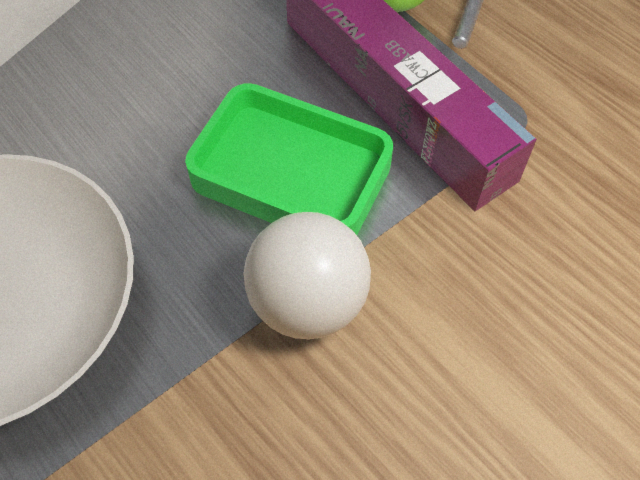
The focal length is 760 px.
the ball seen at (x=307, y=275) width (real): 6.3 cm.
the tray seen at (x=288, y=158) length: 11.4 cm.
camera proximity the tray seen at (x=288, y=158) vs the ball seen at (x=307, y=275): The ball.
